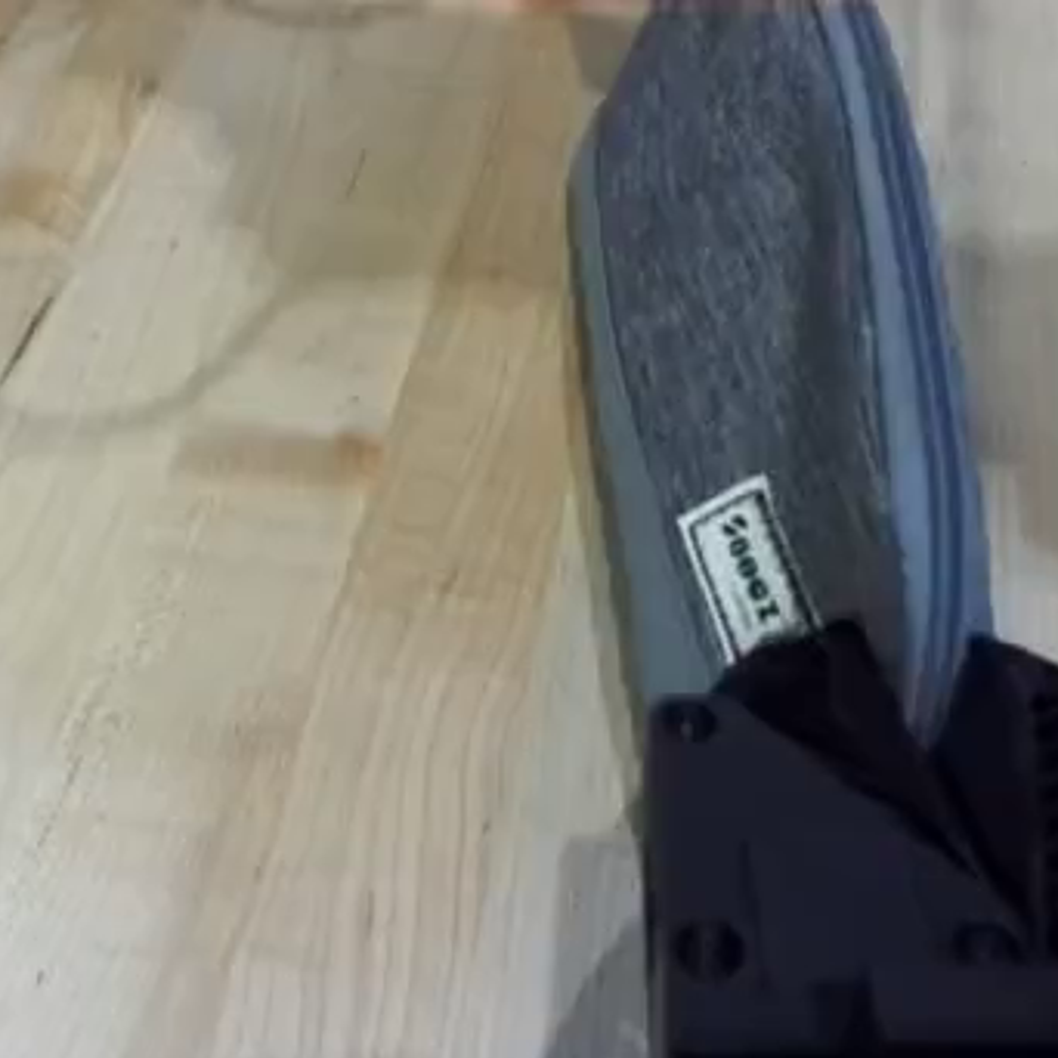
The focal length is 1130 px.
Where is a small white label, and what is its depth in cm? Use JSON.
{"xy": [737, 546], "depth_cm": 20.3}
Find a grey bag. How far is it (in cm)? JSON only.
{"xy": [793, 493], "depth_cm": 19.9}
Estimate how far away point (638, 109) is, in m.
0.237
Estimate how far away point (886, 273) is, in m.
0.185
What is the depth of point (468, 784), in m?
0.236
